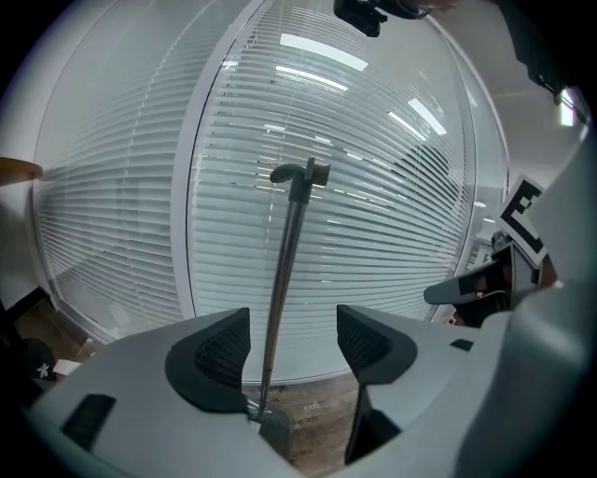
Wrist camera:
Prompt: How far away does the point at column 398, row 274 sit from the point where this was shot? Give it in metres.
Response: That's 0.386 metres.

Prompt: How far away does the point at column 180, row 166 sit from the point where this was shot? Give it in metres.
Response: That's 0.184 metres.

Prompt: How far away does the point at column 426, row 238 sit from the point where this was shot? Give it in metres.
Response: That's 0.377 metres.

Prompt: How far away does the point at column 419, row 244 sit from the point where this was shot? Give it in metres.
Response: That's 0.375 metres.

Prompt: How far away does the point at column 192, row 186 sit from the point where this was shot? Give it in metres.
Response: That's 0.201 metres.

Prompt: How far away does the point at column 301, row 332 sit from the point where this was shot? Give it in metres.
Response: That's 0.354 metres.

